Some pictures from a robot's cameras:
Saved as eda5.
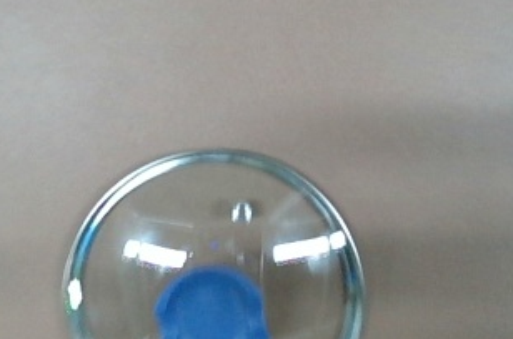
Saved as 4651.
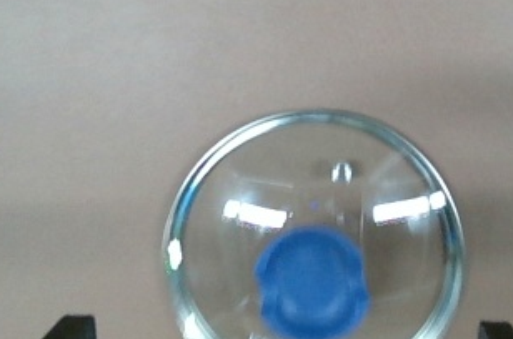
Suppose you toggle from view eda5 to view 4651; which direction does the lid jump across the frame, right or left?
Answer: right
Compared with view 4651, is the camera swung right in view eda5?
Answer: yes
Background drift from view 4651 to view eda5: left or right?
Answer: left
